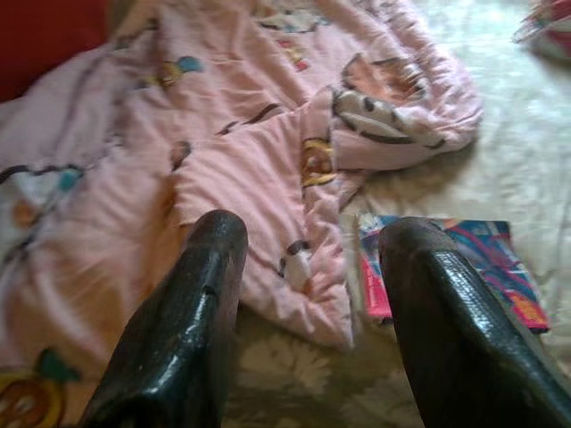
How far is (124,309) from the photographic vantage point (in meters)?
0.344

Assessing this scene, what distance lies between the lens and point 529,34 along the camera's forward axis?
879mm

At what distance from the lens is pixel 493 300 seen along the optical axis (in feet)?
0.206

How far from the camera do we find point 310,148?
1.512 ft

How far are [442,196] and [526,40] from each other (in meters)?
0.665

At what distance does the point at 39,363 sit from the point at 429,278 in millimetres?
409

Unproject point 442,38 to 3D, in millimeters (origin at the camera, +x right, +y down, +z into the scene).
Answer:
(389, -440, 892)

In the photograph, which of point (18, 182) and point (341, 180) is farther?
point (341, 180)

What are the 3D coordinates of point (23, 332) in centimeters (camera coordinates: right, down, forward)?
(-25.7, 11.6, 34.4)

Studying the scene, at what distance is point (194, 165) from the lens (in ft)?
1.242

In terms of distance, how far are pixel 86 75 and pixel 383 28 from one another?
0.624m

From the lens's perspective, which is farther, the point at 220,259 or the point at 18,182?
the point at 18,182

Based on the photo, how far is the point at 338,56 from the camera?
28.84 inches

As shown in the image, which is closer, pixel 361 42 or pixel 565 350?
pixel 565 350

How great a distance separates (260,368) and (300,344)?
0.156 ft

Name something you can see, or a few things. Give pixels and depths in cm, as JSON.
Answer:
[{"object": "blanket", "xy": [233, 170], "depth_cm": 39.5}, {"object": "book", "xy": [496, 263], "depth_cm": 44.2}]

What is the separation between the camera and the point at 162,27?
2.195ft

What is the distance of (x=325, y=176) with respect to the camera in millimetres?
452
